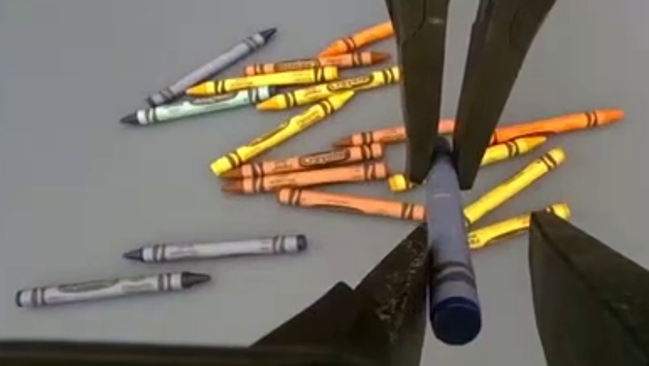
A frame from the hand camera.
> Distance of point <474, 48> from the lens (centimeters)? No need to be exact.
15
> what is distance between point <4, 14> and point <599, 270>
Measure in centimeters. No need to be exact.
44
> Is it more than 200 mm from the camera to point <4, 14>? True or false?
True.
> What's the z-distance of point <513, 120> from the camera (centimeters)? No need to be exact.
31
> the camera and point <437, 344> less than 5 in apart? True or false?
False.
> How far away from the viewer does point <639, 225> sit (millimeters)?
266
